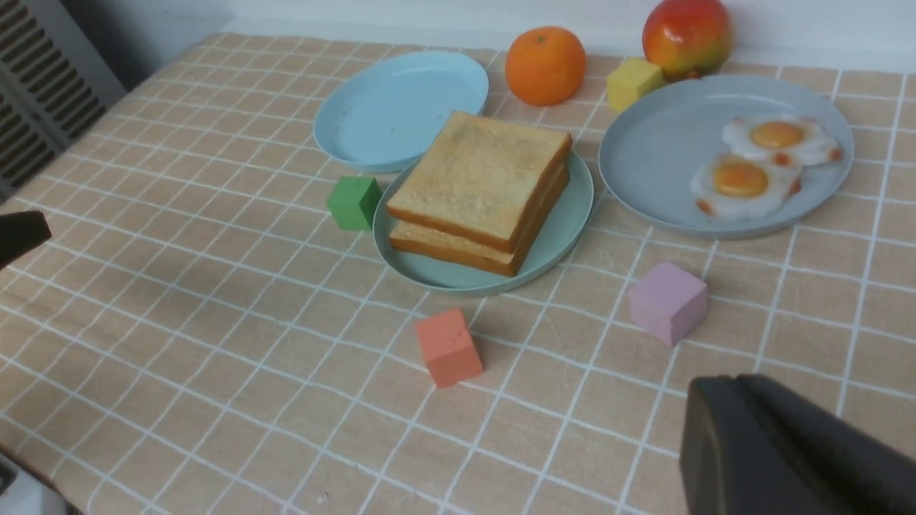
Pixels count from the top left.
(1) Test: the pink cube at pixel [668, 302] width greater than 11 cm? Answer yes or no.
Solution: no
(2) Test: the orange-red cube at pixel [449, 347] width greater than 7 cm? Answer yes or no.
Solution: no
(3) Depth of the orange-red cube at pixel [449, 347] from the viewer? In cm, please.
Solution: roughly 42.6 cm
